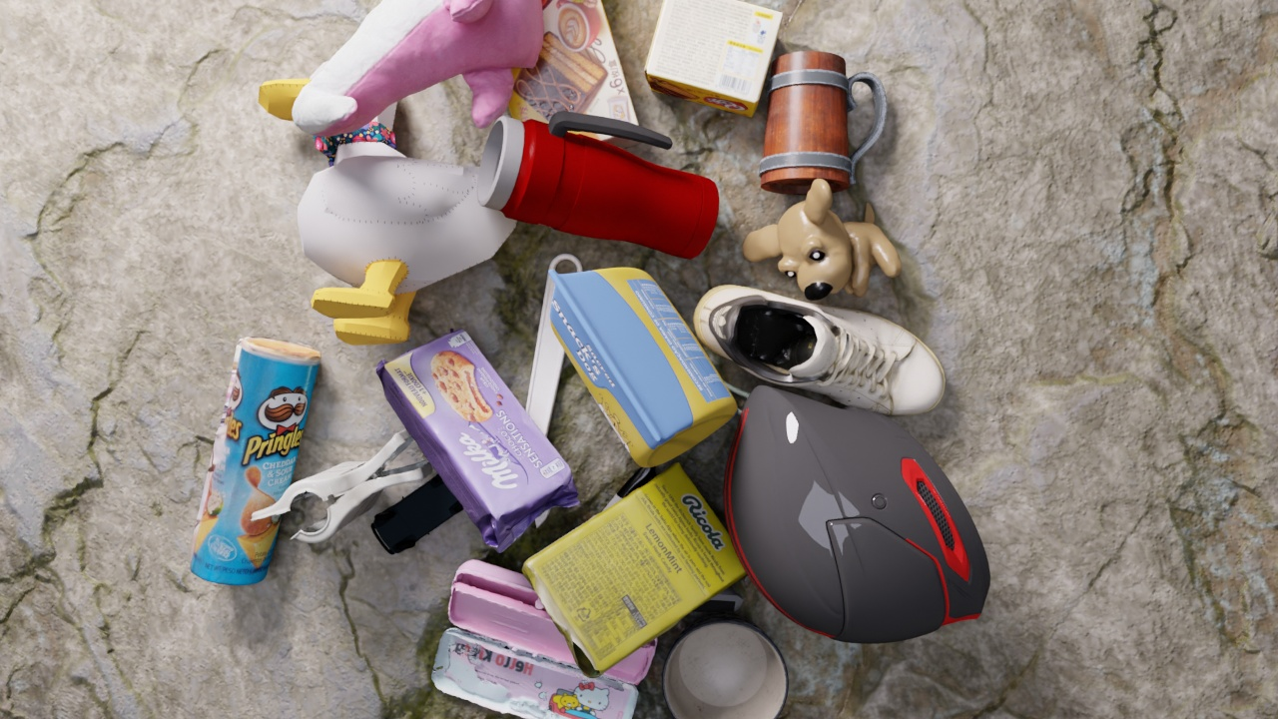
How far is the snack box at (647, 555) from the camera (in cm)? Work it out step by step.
Endpoints: (553, 622), (717, 516)
Actual span ≈ 17.5 cm
Span in the image = √((717 - 553)² + (622 - 516)²) = 195 px
Focal length ≈ 920 px
Distance from the camera = focal length · actual span / span in the image = 920 · 17.5 / 195 = 82.6 cm
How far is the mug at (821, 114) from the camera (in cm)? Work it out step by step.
Endpoints: (803, 50), (803, 194)
Actual span ≈ 13.0 cm
Span in the image = 194 - 50 = 144 px
Distance from the camera = focal length · actual span / span in the image = 920 · 13.0 / 144 = 83.1 cm
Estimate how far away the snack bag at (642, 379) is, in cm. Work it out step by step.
Endpoints: (550, 269), (675, 458)
Actual span ≈ 19.0 cm
Span in the image = √((675 - 550)² + (458 - 269)²) = 227 px
Distance from the camera = focal length · actual span / span in the image = 920 · 19.0 / 227 = 77.0 cm
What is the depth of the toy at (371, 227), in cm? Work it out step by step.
Endpoints: (391, 104), (389, 344)
Actual span ≈ 21.6 cm
Span in the image = √((391 - 389)² + (344 - 104)²) = 240 px
Distance from the camera = focal length · actual span / span in the image = 920 · 21.6 / 240 = 82.8 cm
